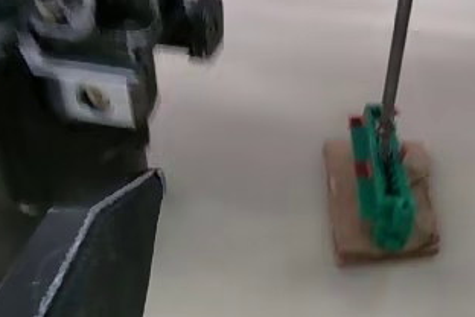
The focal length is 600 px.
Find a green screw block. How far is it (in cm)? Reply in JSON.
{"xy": [387, 204], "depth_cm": 14.1}
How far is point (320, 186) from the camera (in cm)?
17.2
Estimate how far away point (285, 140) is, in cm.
18.7
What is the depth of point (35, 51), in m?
0.103
